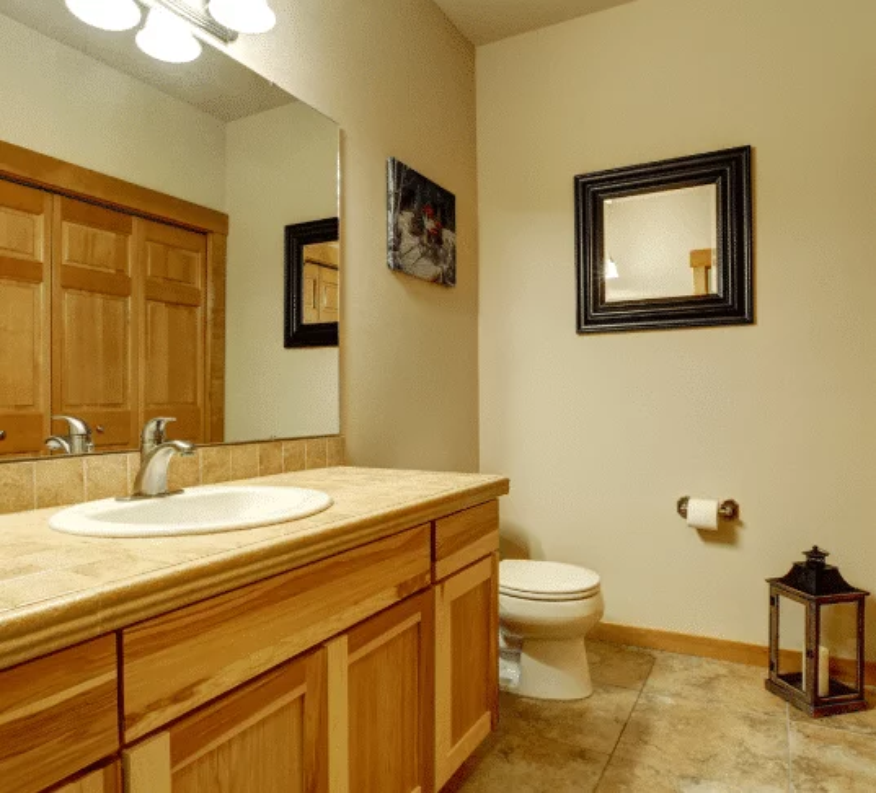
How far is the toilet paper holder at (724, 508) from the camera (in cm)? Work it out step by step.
Endpoints: (676, 506), (739, 510)
Physical size ≈ 24.0 cm
Size in the image = √((739 - 676)² + (510 - 506)²) = 63 px
Focal length ≈ 640 px
Distance = focal length · physical size / size in the image = 640 · 24.0 / 63 = 243.8 cm
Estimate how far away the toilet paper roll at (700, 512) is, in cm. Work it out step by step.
Endpoints: (702, 498), (702, 529)
Physical size ≈ 11.8 cm
Size in the image = 529 - 498 = 31 px
Distance = focal length · physical size / size in the image = 640 · 11.8 / 31 = 243.6 cm
